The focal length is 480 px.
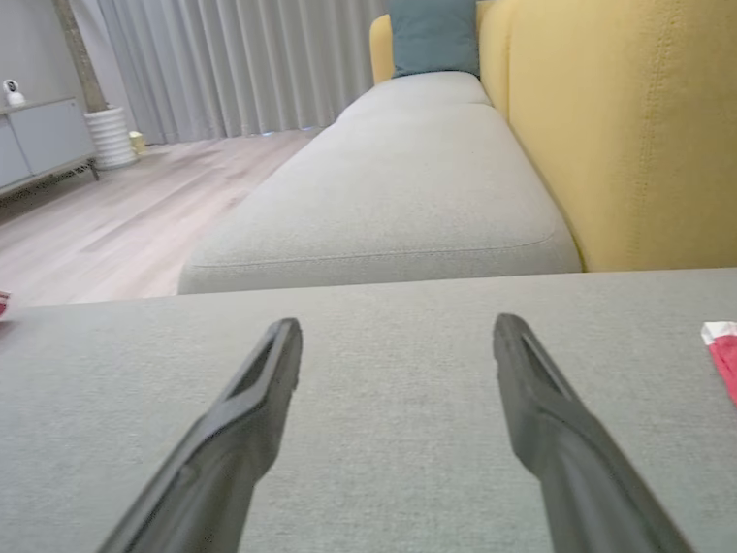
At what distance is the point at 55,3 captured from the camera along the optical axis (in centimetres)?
308.5

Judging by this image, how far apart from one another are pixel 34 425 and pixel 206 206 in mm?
1977

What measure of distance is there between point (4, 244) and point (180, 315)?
2.166m

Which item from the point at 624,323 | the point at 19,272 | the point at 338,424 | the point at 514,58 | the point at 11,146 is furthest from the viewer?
the point at 11,146

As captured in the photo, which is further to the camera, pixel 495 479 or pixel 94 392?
pixel 94 392

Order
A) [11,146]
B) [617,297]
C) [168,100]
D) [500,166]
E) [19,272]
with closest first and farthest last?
[617,297], [500,166], [19,272], [11,146], [168,100]

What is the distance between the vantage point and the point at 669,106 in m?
0.450

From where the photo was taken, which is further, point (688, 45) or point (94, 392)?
point (688, 45)

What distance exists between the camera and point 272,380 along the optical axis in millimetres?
90

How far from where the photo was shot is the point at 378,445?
0.255 m

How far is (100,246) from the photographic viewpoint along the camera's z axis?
6.151ft

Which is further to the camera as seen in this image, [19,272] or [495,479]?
[19,272]

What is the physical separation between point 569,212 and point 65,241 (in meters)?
2.028

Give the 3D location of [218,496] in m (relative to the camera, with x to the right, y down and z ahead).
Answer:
(-0.022, 0.032, 0.070)

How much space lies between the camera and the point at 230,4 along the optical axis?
139.09 inches

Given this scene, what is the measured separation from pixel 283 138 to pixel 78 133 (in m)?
1.299

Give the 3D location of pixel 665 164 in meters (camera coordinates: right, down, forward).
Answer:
(0.303, -0.114, 0.474)

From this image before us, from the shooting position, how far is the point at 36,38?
305.3 cm

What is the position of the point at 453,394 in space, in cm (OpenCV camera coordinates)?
(5.1, 7.1, 28.1)

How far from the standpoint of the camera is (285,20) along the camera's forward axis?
353.0 centimetres

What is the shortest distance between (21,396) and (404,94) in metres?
1.733

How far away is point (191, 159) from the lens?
3.257 m

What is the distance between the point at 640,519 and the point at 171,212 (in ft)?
7.618
